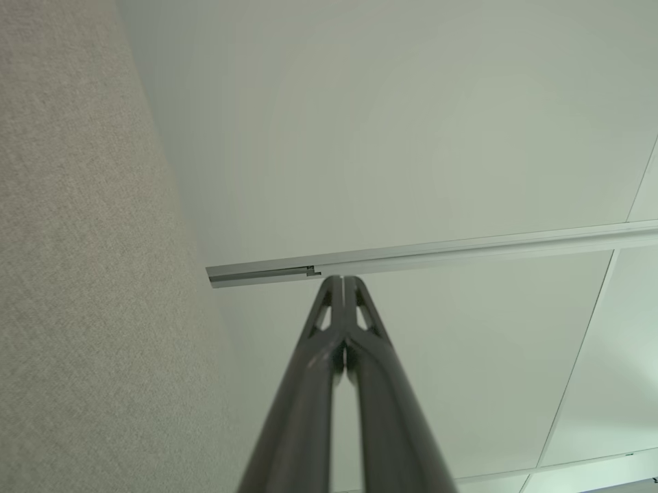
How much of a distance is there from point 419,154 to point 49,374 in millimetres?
642

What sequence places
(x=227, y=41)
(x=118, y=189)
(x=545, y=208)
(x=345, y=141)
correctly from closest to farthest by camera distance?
1. (x=118, y=189)
2. (x=227, y=41)
3. (x=345, y=141)
4. (x=545, y=208)

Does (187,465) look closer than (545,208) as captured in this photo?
Yes

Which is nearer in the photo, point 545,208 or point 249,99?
point 249,99

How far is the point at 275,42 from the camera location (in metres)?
0.572

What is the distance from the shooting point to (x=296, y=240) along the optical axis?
2.450 ft

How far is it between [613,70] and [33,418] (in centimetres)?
92.1

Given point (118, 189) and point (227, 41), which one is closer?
point (118, 189)

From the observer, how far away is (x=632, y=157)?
0.682 m

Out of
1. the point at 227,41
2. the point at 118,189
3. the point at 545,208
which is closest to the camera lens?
the point at 118,189

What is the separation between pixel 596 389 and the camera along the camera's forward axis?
1.027 meters

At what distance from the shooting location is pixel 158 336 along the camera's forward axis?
0.944ft

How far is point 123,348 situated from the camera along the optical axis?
0.241 m

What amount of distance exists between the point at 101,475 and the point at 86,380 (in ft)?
0.195

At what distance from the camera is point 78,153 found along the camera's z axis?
0.227 metres

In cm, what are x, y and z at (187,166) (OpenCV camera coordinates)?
(-26.8, -15.1, 66.0)

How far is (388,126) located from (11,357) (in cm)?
61.8

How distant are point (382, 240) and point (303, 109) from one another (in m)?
0.317

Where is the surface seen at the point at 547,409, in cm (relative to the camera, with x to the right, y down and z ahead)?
(73.7, 55.3, 105.4)

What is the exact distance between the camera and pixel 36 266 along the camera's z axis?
182 mm

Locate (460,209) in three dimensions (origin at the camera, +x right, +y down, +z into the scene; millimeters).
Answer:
(288, -82, 727)

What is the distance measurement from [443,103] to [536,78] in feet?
0.596

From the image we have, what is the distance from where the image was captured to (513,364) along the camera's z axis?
959 mm
